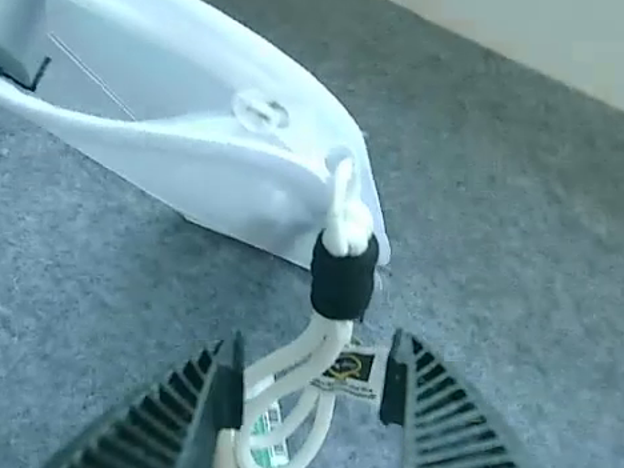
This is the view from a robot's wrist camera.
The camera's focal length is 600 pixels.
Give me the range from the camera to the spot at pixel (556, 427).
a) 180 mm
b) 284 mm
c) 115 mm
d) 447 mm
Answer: b)
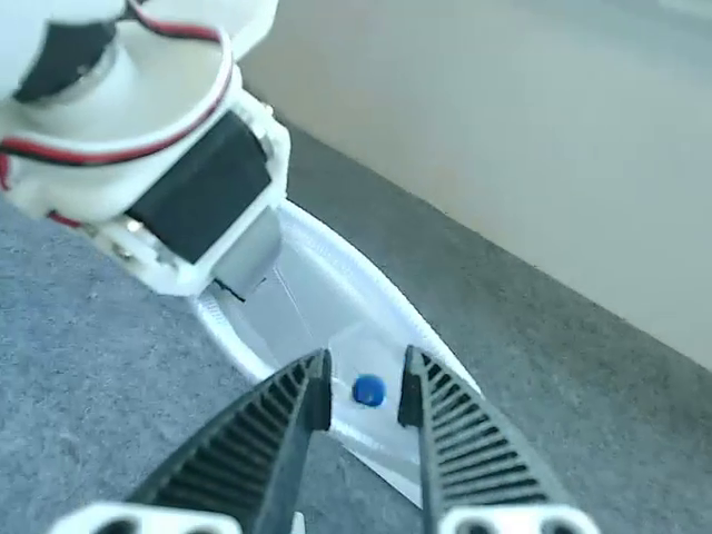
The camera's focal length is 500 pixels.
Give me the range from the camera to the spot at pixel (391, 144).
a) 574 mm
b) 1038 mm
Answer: a)
